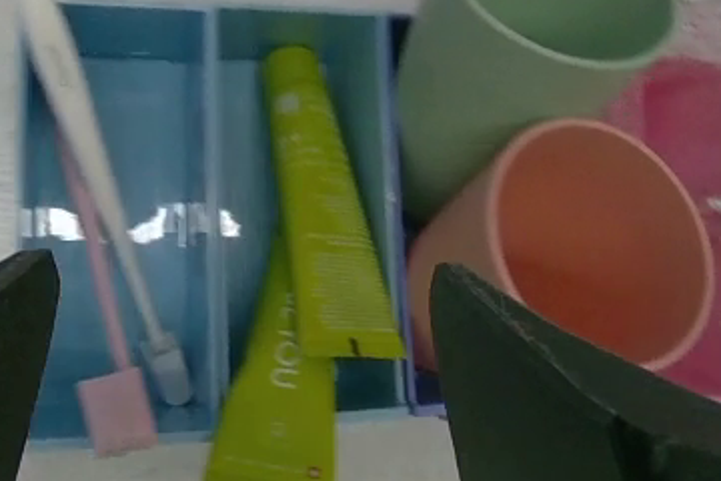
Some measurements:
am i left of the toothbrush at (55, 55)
No.
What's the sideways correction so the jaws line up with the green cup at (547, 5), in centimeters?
11.8 centimeters to the right, approximately.
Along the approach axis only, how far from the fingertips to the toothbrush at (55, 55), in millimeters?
Around 141 millimeters to go.
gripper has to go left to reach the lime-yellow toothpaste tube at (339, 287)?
No.
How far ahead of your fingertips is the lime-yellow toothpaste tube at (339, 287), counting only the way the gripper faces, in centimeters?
8.3 centimeters in the pointing direction.
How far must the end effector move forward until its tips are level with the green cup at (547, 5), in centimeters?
The green cup at (547, 5) is 18.1 centimeters ahead.
